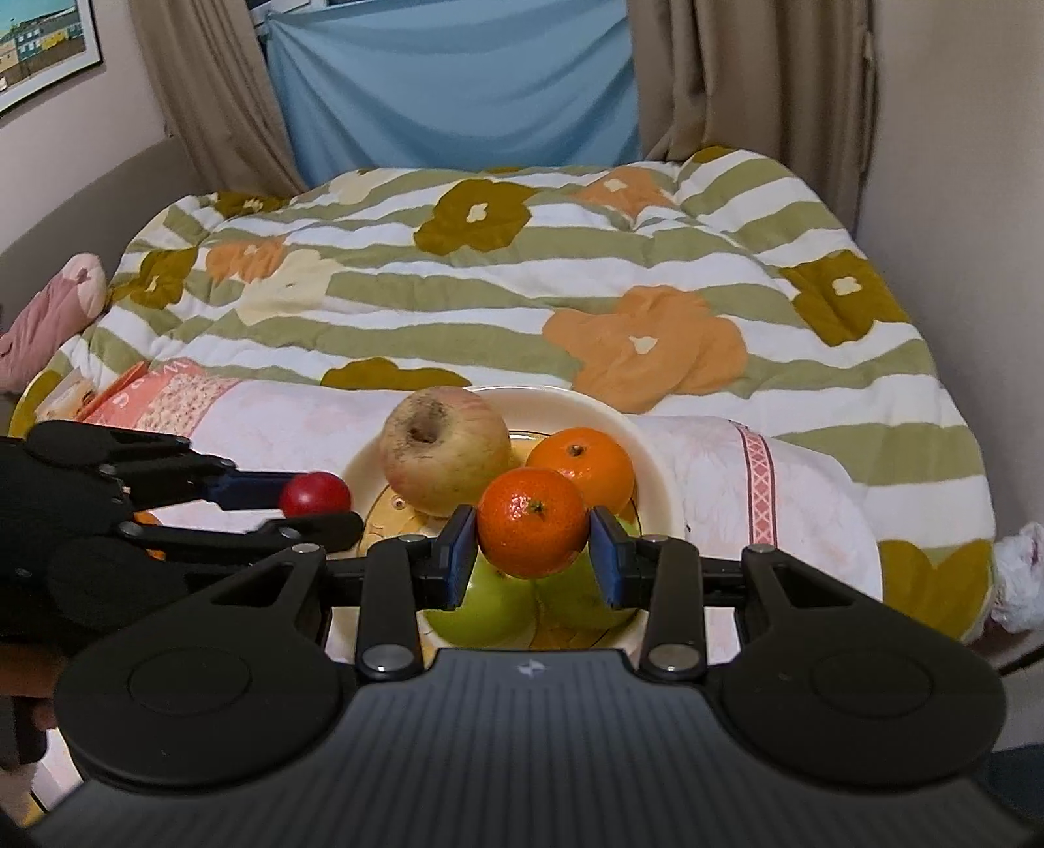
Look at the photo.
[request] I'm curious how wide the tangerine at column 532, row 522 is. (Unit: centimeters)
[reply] approx. 3.1 cm
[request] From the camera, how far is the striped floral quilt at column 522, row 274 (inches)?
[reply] approx. 30.7 in
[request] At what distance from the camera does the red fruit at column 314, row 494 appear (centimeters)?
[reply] approx. 19.5 cm
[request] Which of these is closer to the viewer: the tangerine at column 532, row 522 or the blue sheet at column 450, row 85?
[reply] the tangerine
